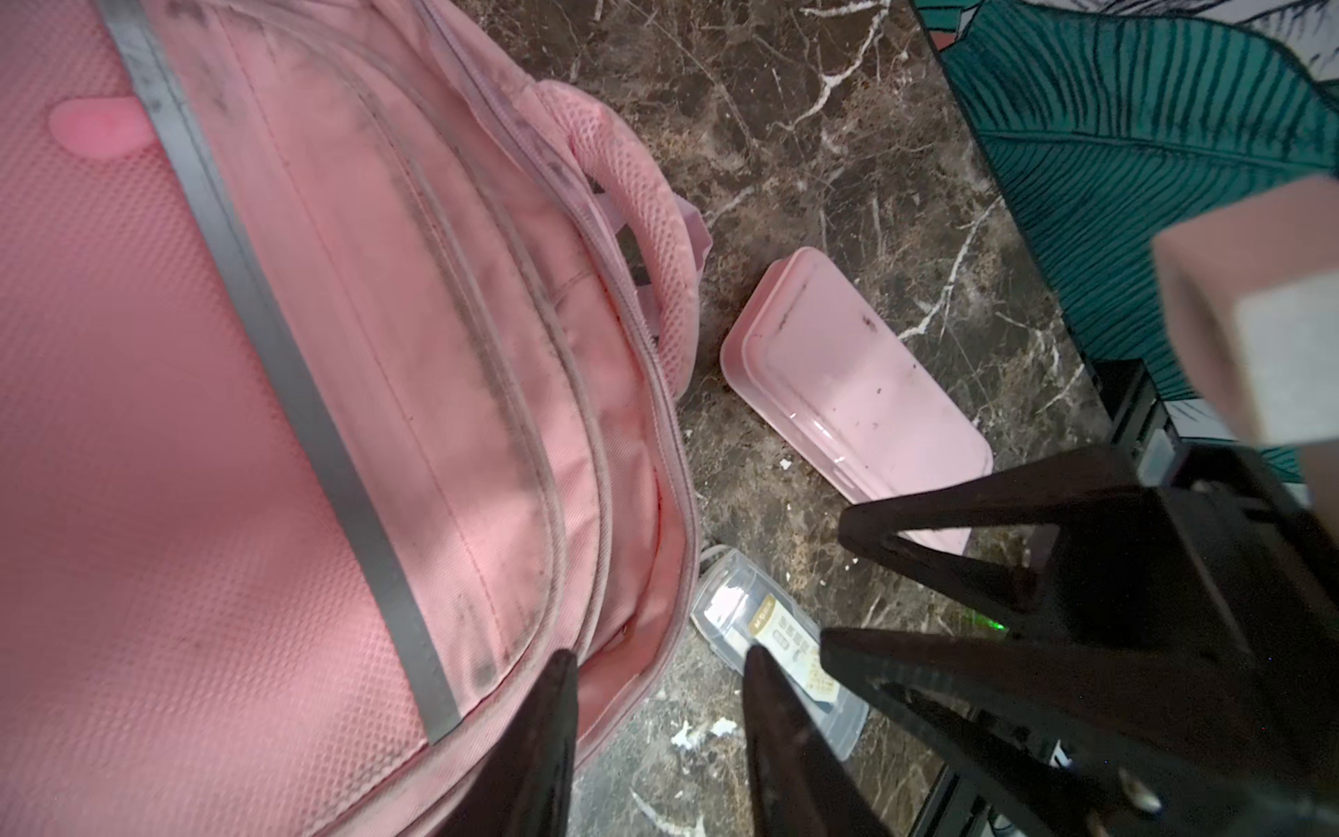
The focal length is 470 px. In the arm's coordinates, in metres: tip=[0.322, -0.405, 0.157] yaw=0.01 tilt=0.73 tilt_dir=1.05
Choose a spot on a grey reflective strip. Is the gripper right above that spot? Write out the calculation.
Grey reflective strip: at (137, 39)
Spot straight below the gripper: (568, 598)
Error right in the image ≈ -0.118 m
Error up in the image ≈ 0.142 m
Image right, in the arm's axes = (cos(yaw), sin(yaw)) = (cos(0.01), sin(0.01)) = (1.000, 0.010)
Image up, in the arm's axes = (-sin(yaw), cos(yaw)) = (-0.010, 1.000)
Move = error right · image right + error up · image up = -0.118 · (1.000, 0.010) + 0.142 · (-0.010, 1.000) = (-0.119, 0.141) m
New position = tip + move = (0.322, -0.405) + (-0.119, 0.141) = (0.203, -0.264) m
Length of the move = √((-0.119)² + 0.141²) = 0.185 m
Lined up (within 0.02 m)? 0.185 ≥ 0.02, so no
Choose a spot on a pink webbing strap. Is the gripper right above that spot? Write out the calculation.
Pink webbing strap: at (611, 155)
Spot straight below the gripper: (568, 598)
Error right in the image ≈ 0.017 m
Error up in the image ≈ 0.157 m
Image right, in the arm's axes = (cos(yaw), sin(yaw)) = (cos(0.01), sin(0.01)) = (1.000, 0.010)
Image up, in the arm's axes = (-sin(yaw), cos(yaw)) = (-0.010, 1.000)
Move = error right · image right + error up · image up = 0.017 · (1.000, 0.010) + 0.157 · (-0.010, 1.000) = (0.015, 0.157) m
New position = tip + move = (0.322, -0.405) + (0.015, 0.157) = (0.337, -0.248) m
Length of the move = √(0.015² + 0.157²) = 0.158 m
Lined up (within 0.02 m)? 0.158 ≥ 0.02, so no
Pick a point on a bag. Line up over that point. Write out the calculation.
Bag: at (346, 486)
Spot straight below the gripper: (568, 598)
Error right in the image ≈ -0.065 m
Error up in the image ≈ 0.035 m
Image right, in the arm's axes = (cos(yaw), sin(yaw)) = (cos(0.01), sin(0.01)) = (1.000, 0.010)
Image up, in the arm's axes = (-sin(yaw), cos(yaw)) = (-0.010, 1.000)
Move = error right · image right + error up · image up = -0.065 · (1.000, 0.010) + 0.035 · (-0.010, 1.000) = (-0.065, 0.034) m
New position = tip + move = (0.322, -0.405) + (-0.065, 0.034) = (0.257, -0.371) m
Length of the move = √((-0.065)² + 0.034²) = 0.073 m
Lined up to begin with (within 0.02 m)? 0.073 ≥ 0.02, so no
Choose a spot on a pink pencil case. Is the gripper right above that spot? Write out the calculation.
Pink pencil case: at (820, 367)
Spot straight below the gripper: (568, 598)
Error right in the image ≈ 0.150 m
Error up in the image ≈ 0.093 m
Image right, in the arm's axes = (cos(yaw), sin(yaw)) = (cos(0.01), sin(0.01)) = (1.000, 0.010)
Image up, in the arm's axes = (-sin(yaw), cos(yaw)) = (-0.010, 1.000)
Move = error right · image right + error up · image up = 0.150 · (1.000, 0.010) + 0.093 · (-0.010, 1.000) = (0.149, 0.095) m
New position = tip + move = (0.322, -0.405) + (0.149, 0.095) = (0.471, -0.310) m
Length of the move = √(0.149² + 0.095²) = 0.177 m
Lined up (within 0.02 m)? 0.177 ≥ 0.02, so no
